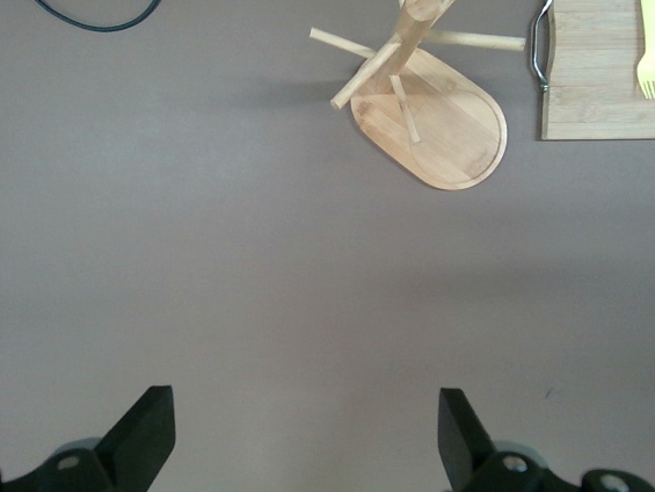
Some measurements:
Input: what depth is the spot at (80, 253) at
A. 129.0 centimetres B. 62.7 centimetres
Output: B. 62.7 centimetres
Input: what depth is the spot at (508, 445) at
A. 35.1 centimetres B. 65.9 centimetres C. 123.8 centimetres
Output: B. 65.9 centimetres
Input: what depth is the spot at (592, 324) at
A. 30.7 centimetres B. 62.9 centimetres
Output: B. 62.9 centimetres
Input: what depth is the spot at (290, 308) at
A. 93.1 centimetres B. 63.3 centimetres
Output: B. 63.3 centimetres
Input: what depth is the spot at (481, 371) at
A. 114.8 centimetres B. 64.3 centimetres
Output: B. 64.3 centimetres
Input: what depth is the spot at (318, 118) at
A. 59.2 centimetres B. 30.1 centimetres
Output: A. 59.2 centimetres
